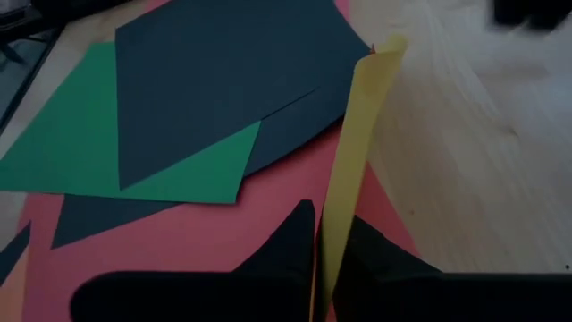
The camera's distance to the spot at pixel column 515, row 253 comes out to 152 mm.
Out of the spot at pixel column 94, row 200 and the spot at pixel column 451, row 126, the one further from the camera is the spot at pixel column 94, row 200.
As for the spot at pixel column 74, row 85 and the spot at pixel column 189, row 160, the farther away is the spot at pixel column 74, row 85.
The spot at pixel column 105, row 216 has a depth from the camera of 240 mm.
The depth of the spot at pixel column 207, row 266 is 192 mm.
